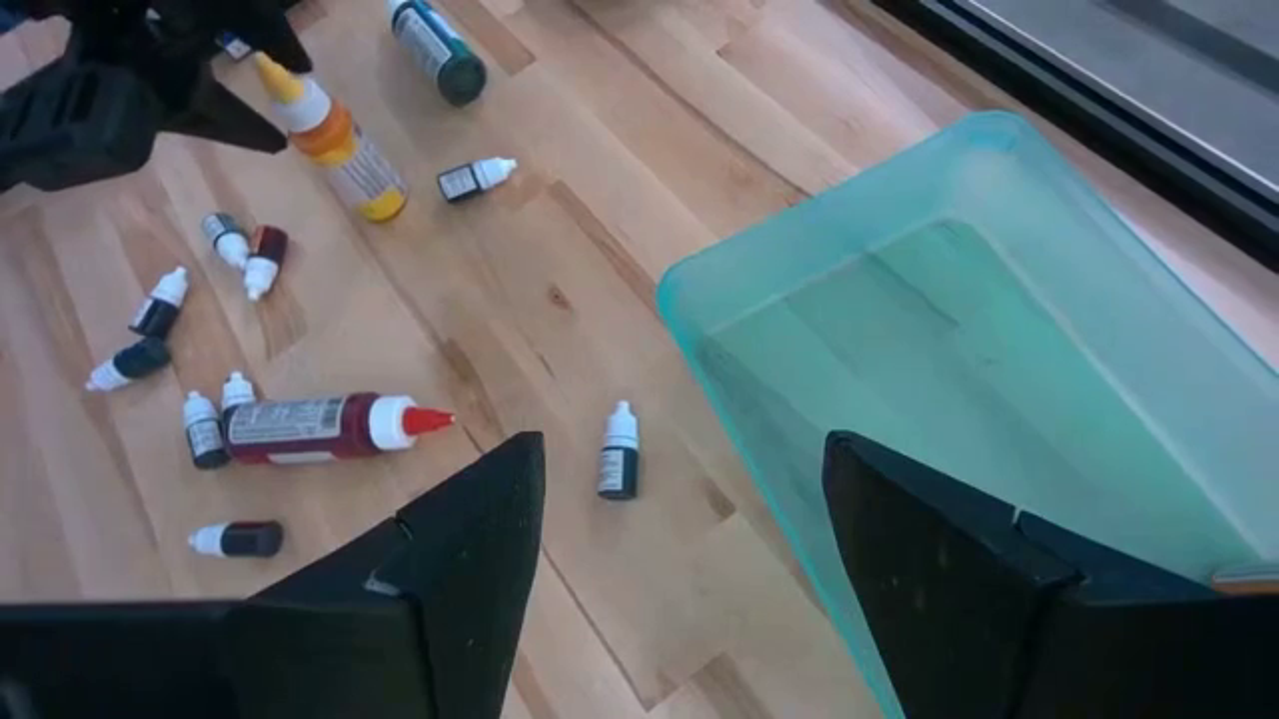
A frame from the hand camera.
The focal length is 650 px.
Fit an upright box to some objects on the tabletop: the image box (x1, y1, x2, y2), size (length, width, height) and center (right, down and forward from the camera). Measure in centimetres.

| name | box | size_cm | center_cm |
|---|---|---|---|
| small dropper bottle | [598, 401, 640, 499] | [4.8, 1.7, 1.8] | [-0.9, 4.5, 32.5] |
| dark red bottle | [224, 393, 454, 463] | [11.6, 3.0, 3.4] | [-15.6, 4.0, 34.5] |
| small dropper bottle | [184, 391, 230, 469] | [4.8, 1.9, 1.9] | [-24.5, 4.0, 36.9] |
| small dropper bottle | [438, 158, 518, 204] | [4.6, 1.8, 1.8] | [-10.0, -11.1, 40.5] |
| small dropper bottle | [244, 226, 288, 302] | [4.5, 1.4, 1.9] | [-23.4, -5.9, 40.8] |

